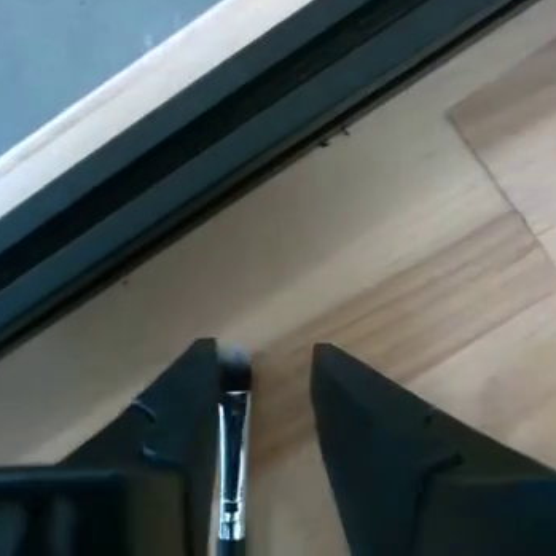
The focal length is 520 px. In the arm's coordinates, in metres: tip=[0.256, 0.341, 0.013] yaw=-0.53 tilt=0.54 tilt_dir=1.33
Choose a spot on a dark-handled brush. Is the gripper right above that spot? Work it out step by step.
Dark-handled brush: pixel (236, 378)
Where the gripper would land: (272, 363)
Error right in the picture ≈ -0.007 m
Error up in the picture ≈ -0.003 m
Picture right, in the arm's axes = (cos(yaw), sin(yaw)) = (cos(-0.53), sin(-0.53)) = (0.863, -0.506)
Picture up, in the arm's axes = (-sin(yaw), cos(yaw)) = (0.506, 0.863)
Move = error right × picture right + error up × picture up = -0.007 × (0.863, -0.506) + (-0.003) × (0.506, 0.863) = (-0.008, 0.001) m
Goal = tip + move = (0.256, 0.341) + (-0.008, 0.001) = (0.248, 0.342) m
Length of the move = √((-0.008)² + 0.001²) = 0.008 m
Lined up (within 0.02 m)? 0.008 < 0.02, so yes
